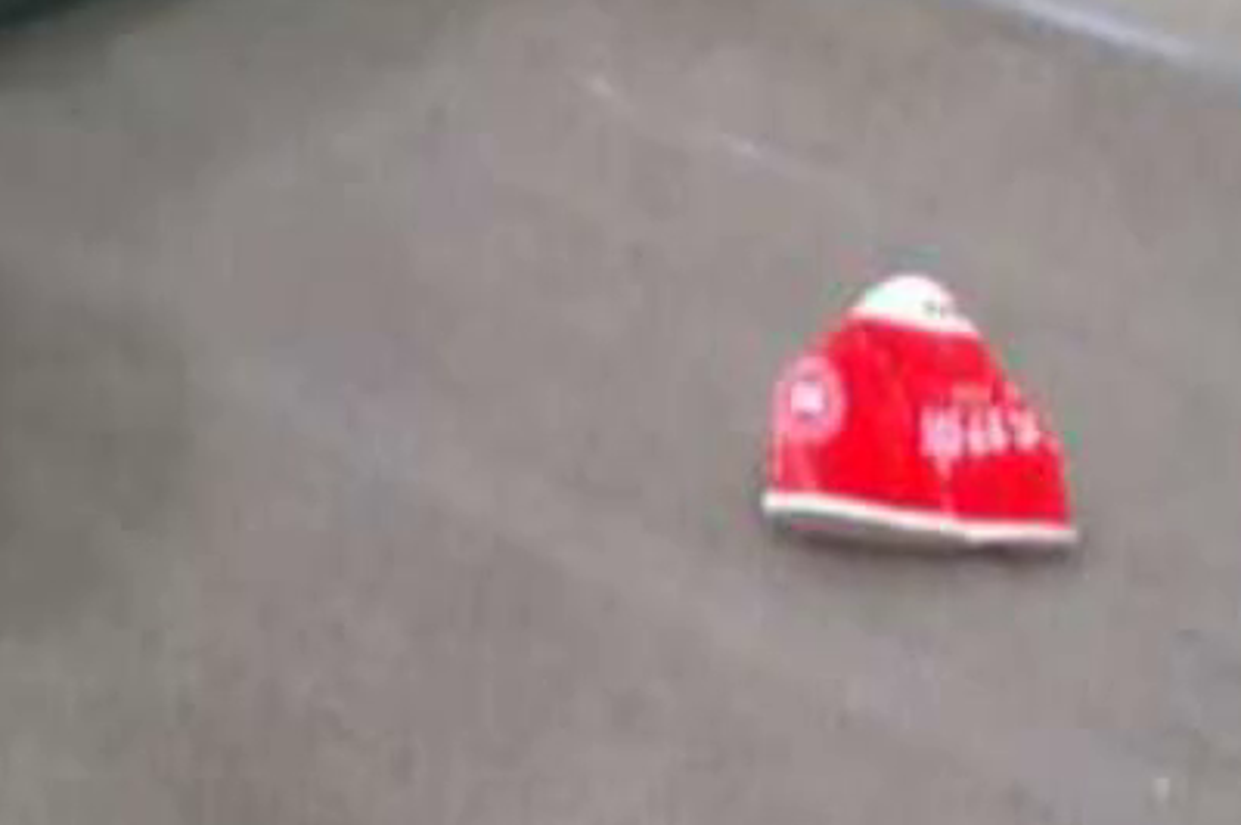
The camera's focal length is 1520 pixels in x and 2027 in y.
* **breadth of the crushed red-white cup:** 14.1 centimetres
